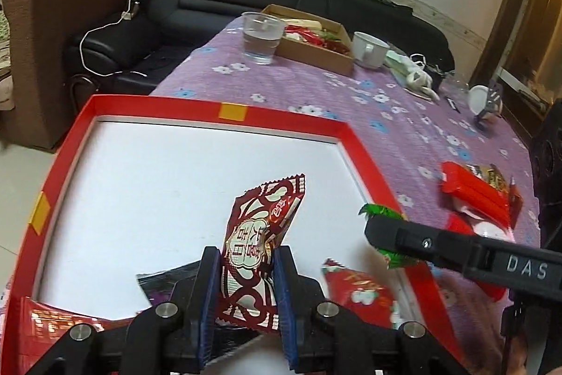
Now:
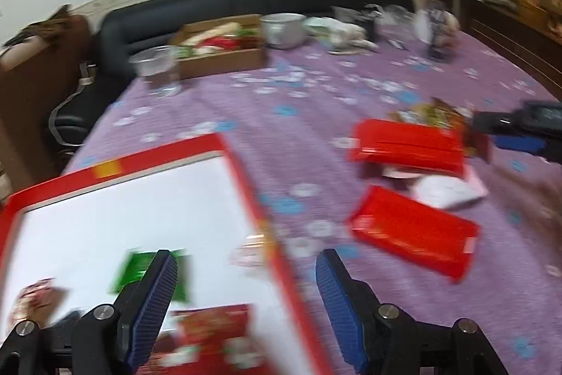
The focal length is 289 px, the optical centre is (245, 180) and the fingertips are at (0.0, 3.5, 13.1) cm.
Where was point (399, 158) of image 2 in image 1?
[475, 201]
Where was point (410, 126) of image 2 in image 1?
[480, 180]
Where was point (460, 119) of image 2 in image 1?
[507, 188]
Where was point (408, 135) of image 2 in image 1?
[481, 187]
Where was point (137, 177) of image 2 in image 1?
[255, 132]
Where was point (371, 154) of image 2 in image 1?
[459, 191]
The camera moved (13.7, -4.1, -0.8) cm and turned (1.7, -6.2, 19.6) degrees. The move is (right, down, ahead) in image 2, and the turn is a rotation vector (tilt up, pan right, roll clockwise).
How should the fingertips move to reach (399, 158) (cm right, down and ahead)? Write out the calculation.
Same point in image 1: (475, 201)
Lens distortion: too large to triangulate
Estimated depth ≈ 22.0 cm
Right of the camera ≈ 13.1 cm
Down from the camera ≈ -1.9 cm
Offset = (right, down, depth) − fingertips = (13.1, -1.9, 22.0) − (0.0, 3.5, 13.1) = (13.1, -5.4, 8.9) cm
Would the fingertips close on that exact spot? no
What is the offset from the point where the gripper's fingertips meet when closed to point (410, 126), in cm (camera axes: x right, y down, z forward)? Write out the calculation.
Same point in image 1: (480, 180)
Lens distortion: too large to triangulate
Estimated depth ≈ 23.9 cm
Right of the camera ≈ 15.6 cm
Down from the camera ≈ -5.1 cm
Offset = (right, down, depth) − fingertips = (15.6, -5.1, 23.9) − (0.0, 3.5, 13.1) = (15.6, -8.6, 10.8) cm
Would the fingertips close on that exact spot? no
